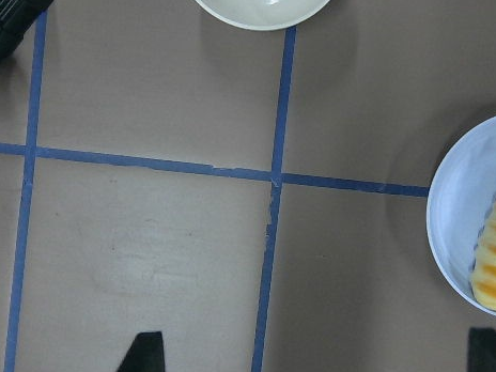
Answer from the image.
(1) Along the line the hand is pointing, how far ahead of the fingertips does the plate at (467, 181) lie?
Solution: In the pointing direction, the distance still to close between the jaws and the plate at (467, 181) is 0.329 m.
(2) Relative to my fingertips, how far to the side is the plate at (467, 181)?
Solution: The left-right offset of the plate at (467, 181) with respect to the end effector is 0.174 m right.
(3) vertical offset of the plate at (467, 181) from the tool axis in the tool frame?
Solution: The TCP, moving up or down in the tool frame to center on the plate at (467, 181), needs to go 0.002 m up.
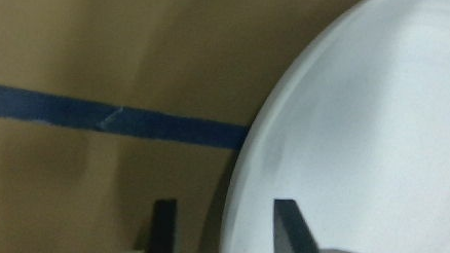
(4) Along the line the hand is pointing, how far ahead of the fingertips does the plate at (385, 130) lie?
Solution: In the pointing direction, the distance still to close between the jaws and the plate at (385, 130) is 0.055 m.
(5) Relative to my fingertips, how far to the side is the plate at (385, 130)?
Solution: The left-right offset of the plate at (385, 130) with respect to the end effector is 0.075 m right.
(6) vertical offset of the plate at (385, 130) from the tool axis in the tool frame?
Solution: The TCP, moving up or down in the tool frame to center on the plate at (385, 130), needs to go 0.019 m up.
